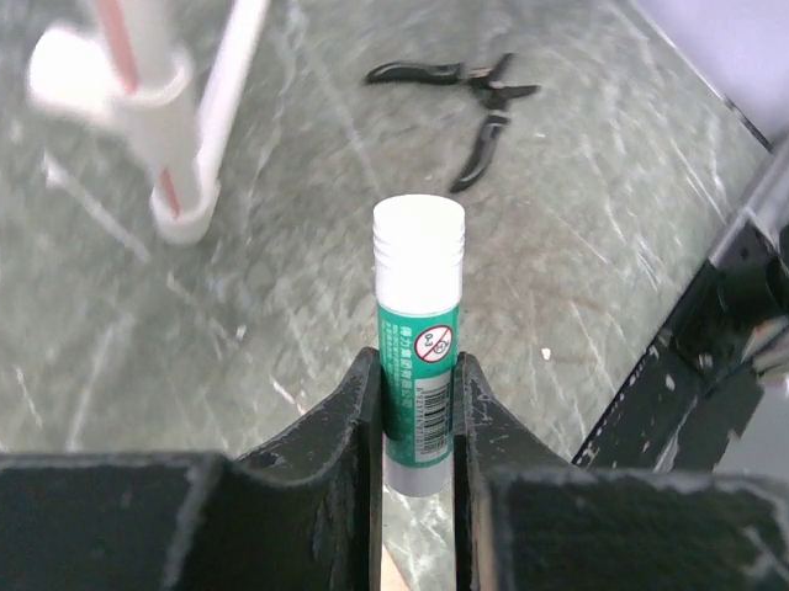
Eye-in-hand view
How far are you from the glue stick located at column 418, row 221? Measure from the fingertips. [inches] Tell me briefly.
2.0 inches from the fingertips.
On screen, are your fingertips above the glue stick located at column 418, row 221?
No.
